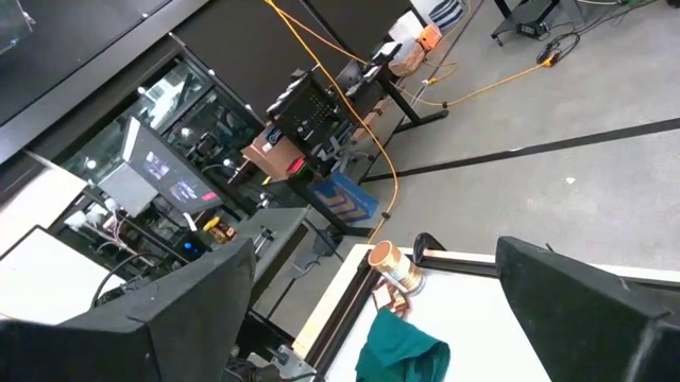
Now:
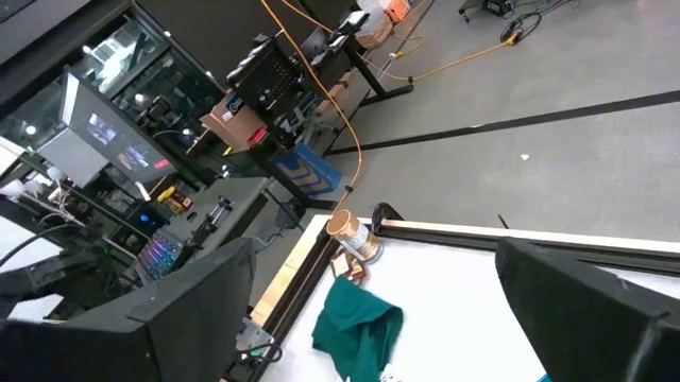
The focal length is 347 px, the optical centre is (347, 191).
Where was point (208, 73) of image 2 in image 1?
[248, 107]
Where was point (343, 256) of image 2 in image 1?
[385, 287]
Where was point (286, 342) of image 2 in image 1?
[329, 374]
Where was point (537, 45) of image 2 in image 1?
[577, 64]
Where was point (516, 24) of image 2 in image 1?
[553, 46]
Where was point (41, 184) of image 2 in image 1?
[99, 214]
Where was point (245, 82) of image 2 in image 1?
[284, 114]
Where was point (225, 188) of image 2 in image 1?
[267, 218]
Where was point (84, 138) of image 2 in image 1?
[140, 173]
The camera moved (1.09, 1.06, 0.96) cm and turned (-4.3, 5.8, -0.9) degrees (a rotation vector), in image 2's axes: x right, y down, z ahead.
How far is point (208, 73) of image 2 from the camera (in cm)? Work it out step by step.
Same point in image 1: (248, 107)
Lens distortion: small
Corrected for the turn = (248, 107) rotated by (4.3, -5.8, 0.9) degrees = (208, 73)
Parallax in x = 208 - 208 = 0 px, too small to triangulate
Depth by eye: about 319.4 cm
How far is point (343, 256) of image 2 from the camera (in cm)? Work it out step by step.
Same point in image 1: (385, 287)
Lens distortion: small
Corrected for the turn = (385, 287) rotated by (4.3, -5.8, 0.9) degrees = (348, 259)
Parallax in x = 348 - 343 = 5 px, too small to triangulate
Depth by eye: about 75.8 cm
